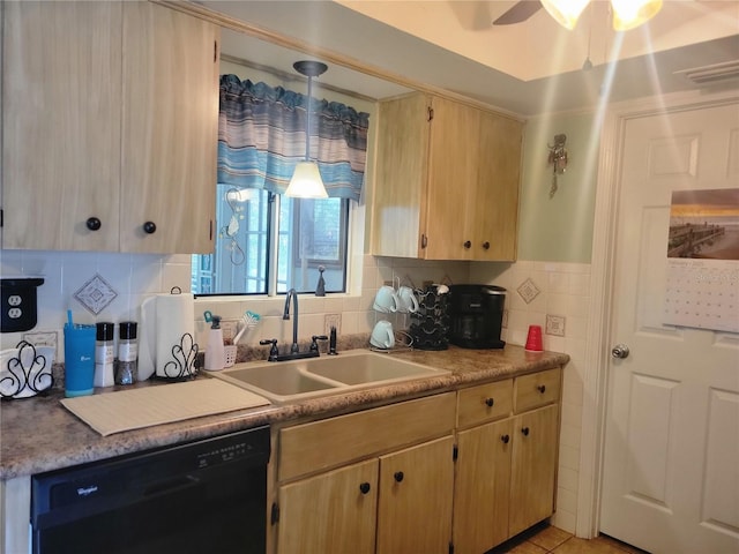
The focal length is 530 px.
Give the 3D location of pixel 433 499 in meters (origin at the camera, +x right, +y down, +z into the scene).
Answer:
(0.26, 0.91, 2.18)

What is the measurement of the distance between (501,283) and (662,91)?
1.25 metres

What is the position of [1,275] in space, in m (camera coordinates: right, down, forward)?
(-1.16, -0.01, 1.69)

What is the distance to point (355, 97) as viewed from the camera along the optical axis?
267 cm

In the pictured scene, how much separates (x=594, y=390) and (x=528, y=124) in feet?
4.89

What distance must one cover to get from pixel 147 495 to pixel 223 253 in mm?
1169

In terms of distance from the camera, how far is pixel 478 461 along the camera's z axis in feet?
7.77

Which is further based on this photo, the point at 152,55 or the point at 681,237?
the point at 681,237

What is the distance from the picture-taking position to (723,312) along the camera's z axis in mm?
2354

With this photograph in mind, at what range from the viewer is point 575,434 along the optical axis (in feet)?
9.17

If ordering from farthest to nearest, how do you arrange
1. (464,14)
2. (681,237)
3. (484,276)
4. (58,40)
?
(484,276) → (681,237) → (464,14) → (58,40)

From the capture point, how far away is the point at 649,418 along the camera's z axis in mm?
2605

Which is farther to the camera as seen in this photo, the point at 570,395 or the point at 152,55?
the point at 570,395

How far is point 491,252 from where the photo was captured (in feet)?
9.52

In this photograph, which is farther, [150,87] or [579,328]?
[579,328]

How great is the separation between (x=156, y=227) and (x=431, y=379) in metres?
1.17

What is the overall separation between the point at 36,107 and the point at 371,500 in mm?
1649

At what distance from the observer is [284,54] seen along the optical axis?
2.14 m

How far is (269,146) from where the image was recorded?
2.34 meters

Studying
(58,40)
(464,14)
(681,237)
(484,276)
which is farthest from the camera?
(484,276)

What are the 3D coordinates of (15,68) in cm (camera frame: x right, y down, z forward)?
(-96, -57, 145)

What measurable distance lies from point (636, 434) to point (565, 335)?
0.58m

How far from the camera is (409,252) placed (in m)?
2.60
